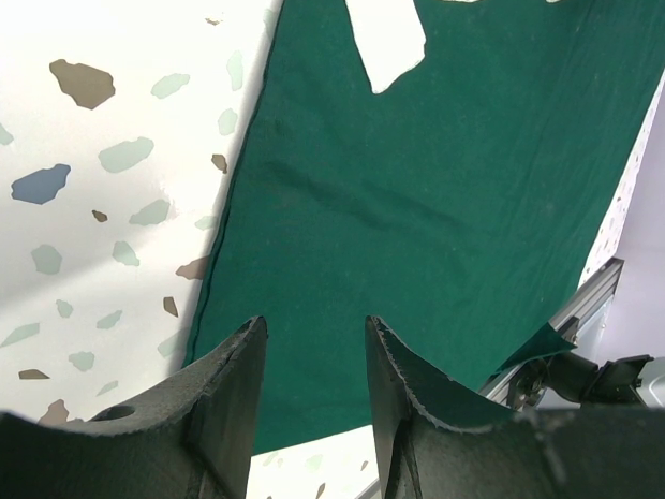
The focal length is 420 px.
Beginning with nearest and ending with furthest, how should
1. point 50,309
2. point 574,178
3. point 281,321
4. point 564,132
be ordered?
point 50,309 < point 281,321 < point 564,132 < point 574,178

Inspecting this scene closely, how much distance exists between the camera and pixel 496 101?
12.28 inches

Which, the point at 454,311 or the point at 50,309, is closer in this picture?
the point at 50,309

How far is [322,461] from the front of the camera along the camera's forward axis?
32.2 cm

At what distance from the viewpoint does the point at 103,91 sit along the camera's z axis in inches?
5.87

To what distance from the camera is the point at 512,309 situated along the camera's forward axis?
1.567 ft

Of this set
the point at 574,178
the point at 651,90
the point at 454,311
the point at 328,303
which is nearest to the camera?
the point at 328,303

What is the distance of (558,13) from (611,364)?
18.41 inches

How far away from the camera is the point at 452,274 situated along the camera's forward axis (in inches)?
13.96

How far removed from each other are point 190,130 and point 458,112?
18.9 centimetres

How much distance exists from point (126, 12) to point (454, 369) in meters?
0.398

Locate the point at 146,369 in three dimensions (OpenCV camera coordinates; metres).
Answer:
(-0.088, 0.057, 0.197)

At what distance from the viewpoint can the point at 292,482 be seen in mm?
305

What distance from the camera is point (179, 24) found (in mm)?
158

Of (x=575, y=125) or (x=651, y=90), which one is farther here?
(x=651, y=90)

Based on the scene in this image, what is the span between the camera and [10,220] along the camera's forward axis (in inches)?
5.66

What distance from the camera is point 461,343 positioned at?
1.357ft

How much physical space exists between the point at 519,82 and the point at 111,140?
30.1 centimetres

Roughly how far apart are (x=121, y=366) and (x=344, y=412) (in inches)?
7.01

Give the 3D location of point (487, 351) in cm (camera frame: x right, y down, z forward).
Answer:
(17.5, 11.5, 46.8)

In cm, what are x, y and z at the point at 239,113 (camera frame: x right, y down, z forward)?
(-4.1, -6.0, 18.5)

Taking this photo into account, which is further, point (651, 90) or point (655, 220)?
point (655, 220)

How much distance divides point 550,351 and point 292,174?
544 millimetres
